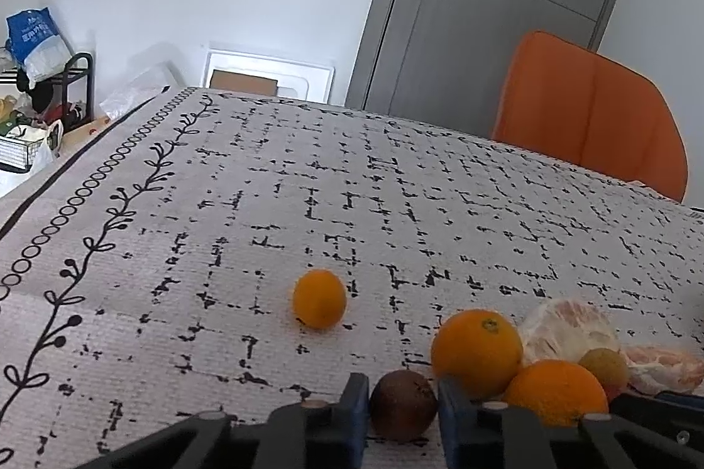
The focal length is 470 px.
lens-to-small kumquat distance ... 19.3 cm
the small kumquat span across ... 2.4 cm
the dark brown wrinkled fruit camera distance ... 14.3 cm
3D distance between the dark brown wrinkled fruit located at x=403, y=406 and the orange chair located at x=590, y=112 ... 83.6 cm
